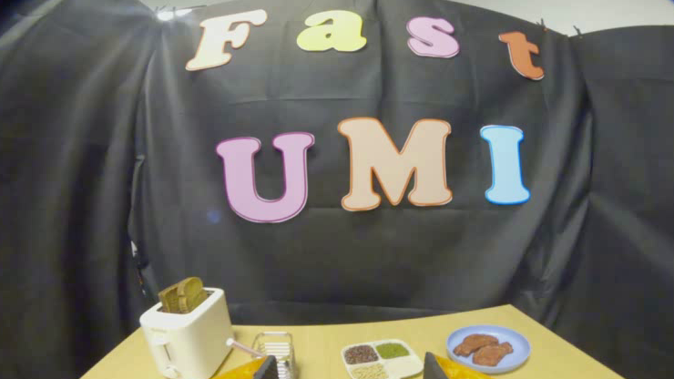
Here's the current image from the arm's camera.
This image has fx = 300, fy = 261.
Comparing the point at x=316, y=340 with the point at x=496, y=366, the object at greater depth is the point at x=316, y=340.
Comparing the point at x=309, y=331 with the point at x=217, y=104, the object at greater depth is the point at x=217, y=104.
Comparing the point at x=381, y=371 with the point at x=255, y=306, the object at greater depth is the point at x=255, y=306.
The camera sees the point at x=337, y=283 at a depth of 84 centimeters.
The direct distance between the point at x=496, y=366 and the point at x=337, y=283 works out to 53 centimeters.
